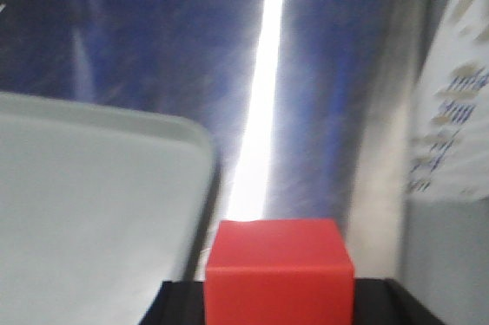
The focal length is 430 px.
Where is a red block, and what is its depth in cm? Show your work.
Location: (279, 299)
Edge pixels: (204, 307), (353, 307)
Size in the image = 353 - 204 = 149 px
Physical size: about 3.5 cm
Depth = focal length * physical size / size in the image = 430 * 3.5 / 149 = 10.1 cm
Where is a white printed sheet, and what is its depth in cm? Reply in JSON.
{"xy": [482, 104], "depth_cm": 78.7}
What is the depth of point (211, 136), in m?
0.301
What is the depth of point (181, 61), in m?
0.330
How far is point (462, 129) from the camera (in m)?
0.846
